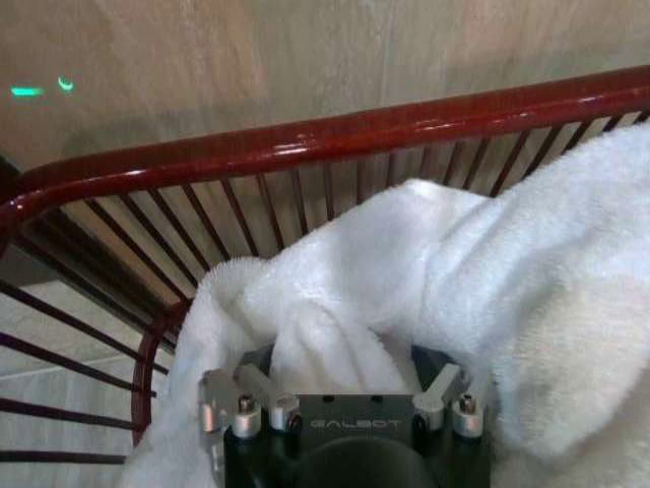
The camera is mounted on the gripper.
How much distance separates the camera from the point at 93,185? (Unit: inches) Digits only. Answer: 7.1
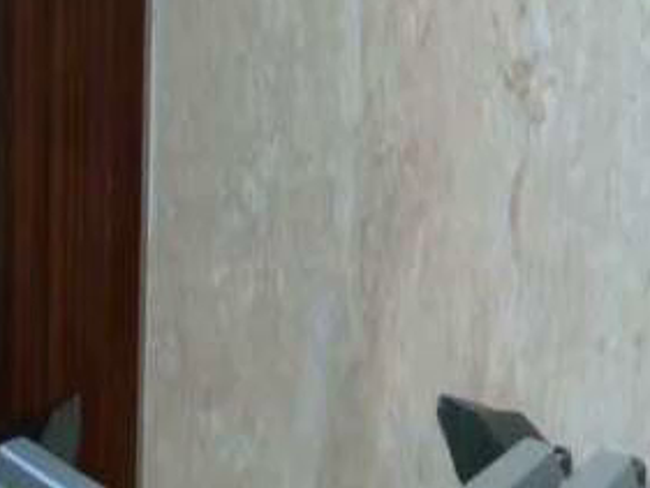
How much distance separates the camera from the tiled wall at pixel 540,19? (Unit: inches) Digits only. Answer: 12.1
